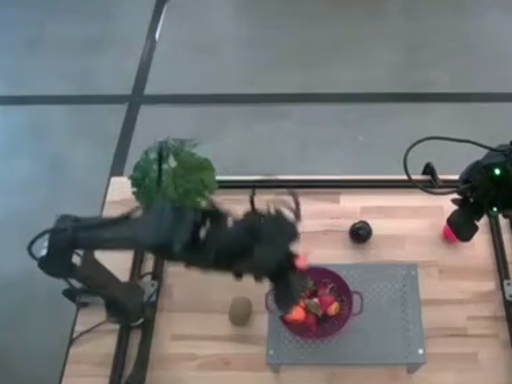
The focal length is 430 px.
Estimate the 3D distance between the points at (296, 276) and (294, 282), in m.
0.014
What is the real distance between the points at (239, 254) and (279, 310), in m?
0.132
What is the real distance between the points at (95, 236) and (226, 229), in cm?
18.7
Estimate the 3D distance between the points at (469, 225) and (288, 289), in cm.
40.4
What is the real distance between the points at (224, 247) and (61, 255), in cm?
26.8
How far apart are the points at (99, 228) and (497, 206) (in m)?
0.663
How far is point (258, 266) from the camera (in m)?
0.643
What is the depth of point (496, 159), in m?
0.728
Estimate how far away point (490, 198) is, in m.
0.798
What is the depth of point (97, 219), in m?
0.598
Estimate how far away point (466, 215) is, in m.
0.828
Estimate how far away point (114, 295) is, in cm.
84.1
